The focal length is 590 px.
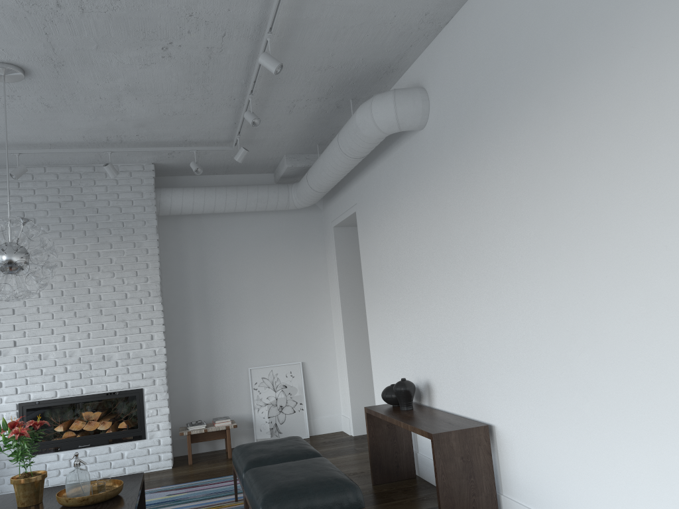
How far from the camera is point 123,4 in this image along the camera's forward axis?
3.30 meters

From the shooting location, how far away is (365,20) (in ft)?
12.3

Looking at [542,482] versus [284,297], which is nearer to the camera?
[542,482]

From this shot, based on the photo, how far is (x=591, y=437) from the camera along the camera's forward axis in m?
2.79

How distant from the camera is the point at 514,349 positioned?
3.37 m

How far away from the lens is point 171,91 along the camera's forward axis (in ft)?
14.9

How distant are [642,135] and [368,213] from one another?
3.47 metres

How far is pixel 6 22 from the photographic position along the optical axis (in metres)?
3.36

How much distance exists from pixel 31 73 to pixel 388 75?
258 cm

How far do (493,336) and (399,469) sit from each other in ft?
5.89

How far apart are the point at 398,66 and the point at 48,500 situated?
12.6 feet

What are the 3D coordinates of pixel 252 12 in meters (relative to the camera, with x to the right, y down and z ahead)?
(-0.52, -1.45, 3.52)

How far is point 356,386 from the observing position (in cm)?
684

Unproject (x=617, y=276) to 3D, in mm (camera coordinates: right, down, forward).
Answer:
(1206, 97, 2556)

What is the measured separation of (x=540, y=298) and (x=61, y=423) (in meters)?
4.90

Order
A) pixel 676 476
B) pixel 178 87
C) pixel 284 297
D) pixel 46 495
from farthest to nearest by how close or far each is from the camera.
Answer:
pixel 284 297 > pixel 178 87 > pixel 46 495 > pixel 676 476

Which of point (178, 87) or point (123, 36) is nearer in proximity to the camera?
point (123, 36)

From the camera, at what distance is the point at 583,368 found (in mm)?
2807

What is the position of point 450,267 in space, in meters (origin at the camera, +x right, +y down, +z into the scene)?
(0.77, 0.09, 4.09)

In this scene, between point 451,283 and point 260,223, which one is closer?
point 451,283

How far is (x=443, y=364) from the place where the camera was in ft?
14.1

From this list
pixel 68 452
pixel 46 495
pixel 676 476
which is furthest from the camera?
pixel 68 452

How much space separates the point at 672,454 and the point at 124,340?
514 cm
